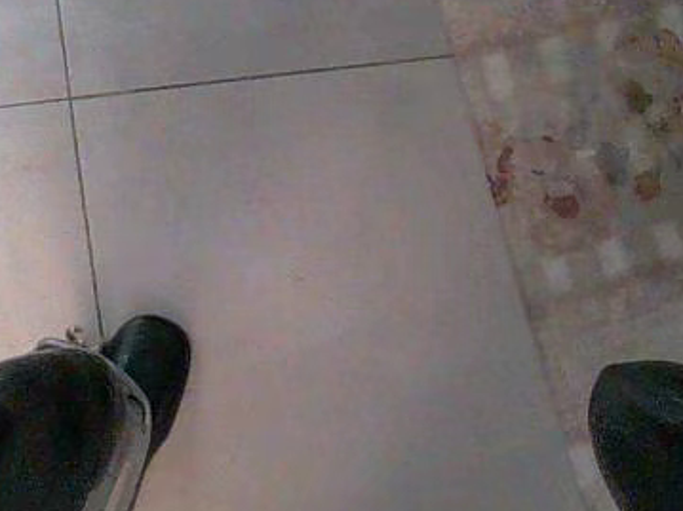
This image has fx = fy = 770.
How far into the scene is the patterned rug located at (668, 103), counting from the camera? 72.2 cm
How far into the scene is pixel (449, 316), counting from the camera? 68.5 cm
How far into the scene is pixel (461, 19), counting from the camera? 69.6 cm
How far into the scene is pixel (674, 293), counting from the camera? 71.7 cm
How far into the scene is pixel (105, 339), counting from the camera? 63.4 cm
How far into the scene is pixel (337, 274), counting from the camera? 66.9 cm
